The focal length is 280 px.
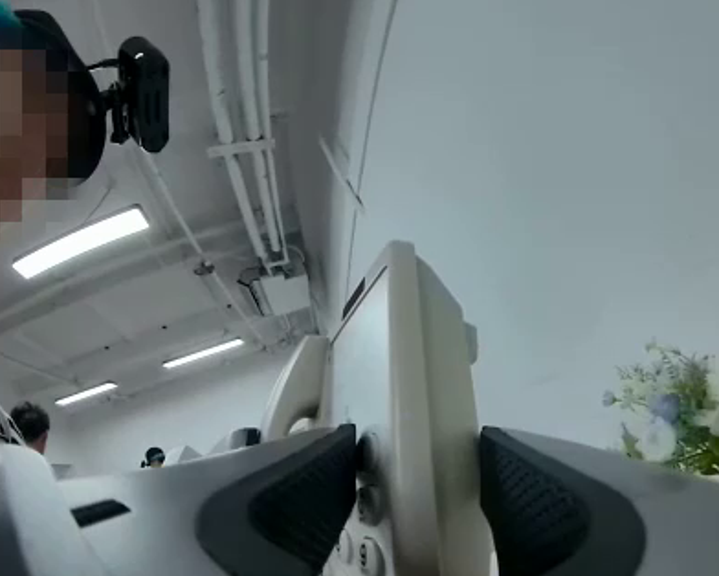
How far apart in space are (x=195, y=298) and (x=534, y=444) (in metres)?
4.73

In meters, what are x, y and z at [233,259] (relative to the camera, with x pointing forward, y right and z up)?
(3.304, -1.523, 0.341)

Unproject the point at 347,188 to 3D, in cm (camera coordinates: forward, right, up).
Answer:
(147.8, -7.4, 54.3)

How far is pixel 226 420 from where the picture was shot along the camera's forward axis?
15.898ft

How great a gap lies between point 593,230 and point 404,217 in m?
0.72

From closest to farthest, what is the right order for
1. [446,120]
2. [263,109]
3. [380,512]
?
[380,512]
[446,120]
[263,109]

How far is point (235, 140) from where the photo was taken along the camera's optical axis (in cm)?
154.8

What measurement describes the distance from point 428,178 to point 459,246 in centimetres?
23.4

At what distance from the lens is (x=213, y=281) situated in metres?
3.92

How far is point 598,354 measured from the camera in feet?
1.29

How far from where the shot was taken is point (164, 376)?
5.07m

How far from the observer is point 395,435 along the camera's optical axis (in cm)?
7.7

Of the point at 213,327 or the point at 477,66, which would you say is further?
the point at 213,327

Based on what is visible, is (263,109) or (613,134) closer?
(613,134)

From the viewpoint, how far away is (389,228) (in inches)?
46.00

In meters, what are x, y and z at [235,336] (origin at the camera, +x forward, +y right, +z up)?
(4.539, -2.081, -0.795)

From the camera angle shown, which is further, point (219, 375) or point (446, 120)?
point (219, 375)

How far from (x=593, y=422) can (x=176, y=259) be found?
3.92m

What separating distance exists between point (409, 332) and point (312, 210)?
2678 mm

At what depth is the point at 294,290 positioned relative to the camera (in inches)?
145.84

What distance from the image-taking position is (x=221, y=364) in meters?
5.44

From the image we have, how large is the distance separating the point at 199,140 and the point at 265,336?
3.81 meters

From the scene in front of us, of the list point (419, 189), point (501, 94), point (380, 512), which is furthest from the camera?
point (419, 189)
